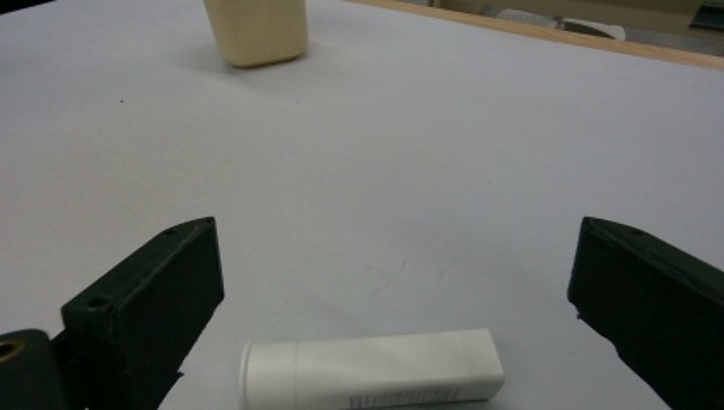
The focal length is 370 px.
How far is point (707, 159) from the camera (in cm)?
22.8
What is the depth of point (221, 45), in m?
0.32
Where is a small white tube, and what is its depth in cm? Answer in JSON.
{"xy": [371, 368], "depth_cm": 12.7}
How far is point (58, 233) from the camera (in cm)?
20.0
